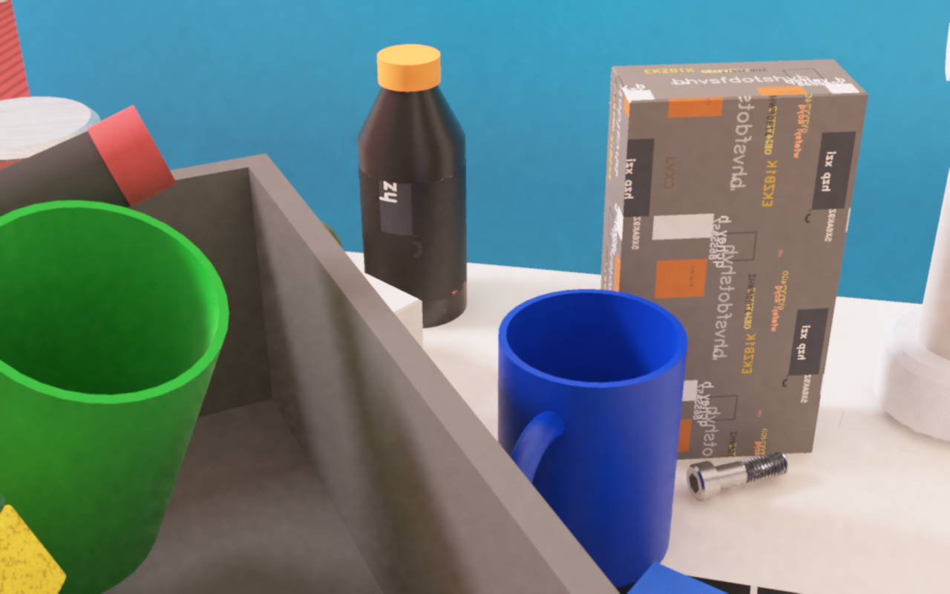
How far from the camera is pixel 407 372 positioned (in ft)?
1.27

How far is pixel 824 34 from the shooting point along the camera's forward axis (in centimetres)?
75.4

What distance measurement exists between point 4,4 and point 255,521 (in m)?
3.14

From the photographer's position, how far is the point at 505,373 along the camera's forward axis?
45.1cm

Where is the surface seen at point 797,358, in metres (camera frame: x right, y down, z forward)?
(0.135, 0.026, 0.522)

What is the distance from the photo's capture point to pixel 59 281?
0.41m

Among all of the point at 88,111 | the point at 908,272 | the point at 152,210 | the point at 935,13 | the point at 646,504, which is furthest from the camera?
the point at 908,272

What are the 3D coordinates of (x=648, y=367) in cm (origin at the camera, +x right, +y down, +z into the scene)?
(6.8, 2.7, 48.8)

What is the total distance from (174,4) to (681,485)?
19.65 inches

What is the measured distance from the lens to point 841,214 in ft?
1.61

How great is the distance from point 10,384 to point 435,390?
120 mm

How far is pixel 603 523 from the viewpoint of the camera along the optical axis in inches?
18.01

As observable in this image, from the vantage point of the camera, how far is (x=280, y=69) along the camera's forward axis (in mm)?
839

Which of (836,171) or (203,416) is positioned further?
(203,416)

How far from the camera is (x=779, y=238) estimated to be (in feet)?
1.62

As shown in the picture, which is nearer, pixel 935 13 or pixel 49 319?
pixel 49 319

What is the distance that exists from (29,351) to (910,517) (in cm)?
34.8
